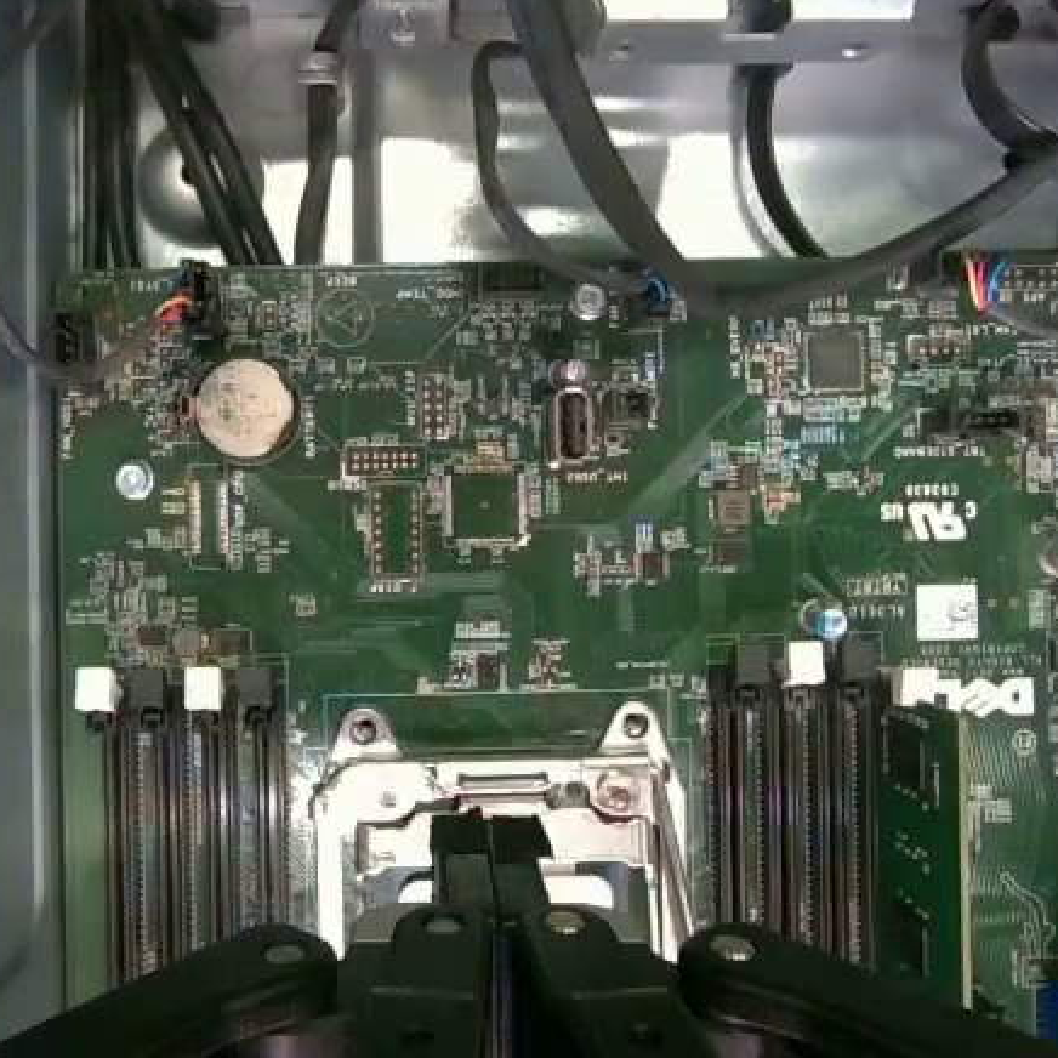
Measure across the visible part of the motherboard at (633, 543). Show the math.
True span ≈ 13.2 cm
Edges: (633, 277), (633, 918)
Span in pixels = 918 - 277 = 641 px
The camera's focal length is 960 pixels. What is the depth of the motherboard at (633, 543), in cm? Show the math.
Distance from the camera = focal length × true span / span in pixels = 960 × 13.2 / 641 = 19.8 cm
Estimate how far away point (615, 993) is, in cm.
9.7
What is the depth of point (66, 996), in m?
0.20
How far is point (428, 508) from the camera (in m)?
0.20
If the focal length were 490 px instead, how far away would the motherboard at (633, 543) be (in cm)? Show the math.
Distance from the camera = focal length × true span / span in pixels = 490 × 13.2 / 641 = 10.1 cm
